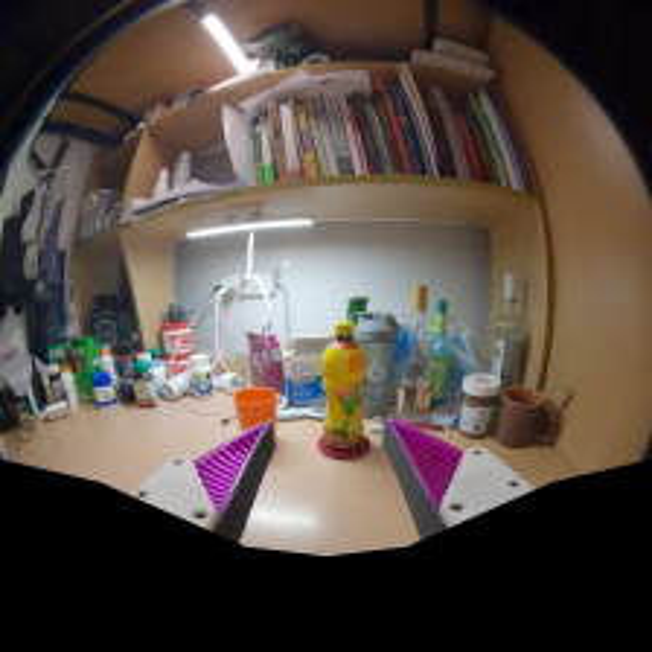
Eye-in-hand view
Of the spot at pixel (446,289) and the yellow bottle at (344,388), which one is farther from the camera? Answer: the spot at pixel (446,289)
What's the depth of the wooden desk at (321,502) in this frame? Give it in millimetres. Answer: approximately 272 mm
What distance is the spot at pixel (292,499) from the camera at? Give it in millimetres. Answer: approximately 276 mm
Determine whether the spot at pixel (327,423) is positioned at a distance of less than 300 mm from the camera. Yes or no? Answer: no
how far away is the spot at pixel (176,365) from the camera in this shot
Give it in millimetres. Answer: approximately 647 mm
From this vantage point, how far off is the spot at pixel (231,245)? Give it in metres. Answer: approximately 0.815 m
